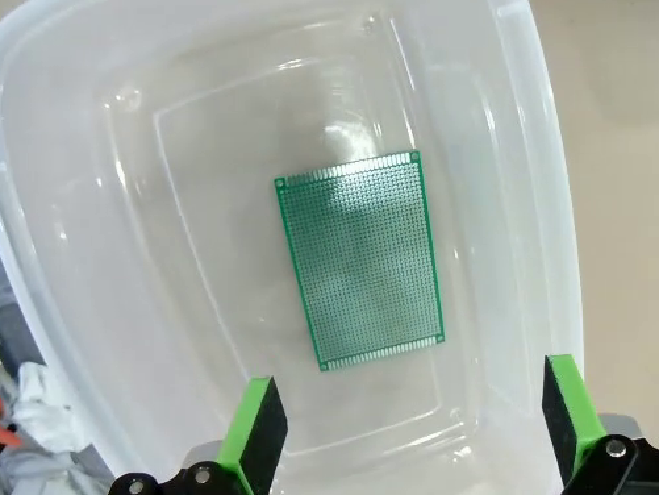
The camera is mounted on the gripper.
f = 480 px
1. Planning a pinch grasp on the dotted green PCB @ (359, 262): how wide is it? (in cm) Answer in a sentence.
For the dotted green PCB @ (359, 262), the width is 8.1 centimetres.
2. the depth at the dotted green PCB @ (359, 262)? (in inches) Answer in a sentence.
Seen from the camera, the dotted green PCB @ (359, 262) lies at a depth of 10.8 inches.
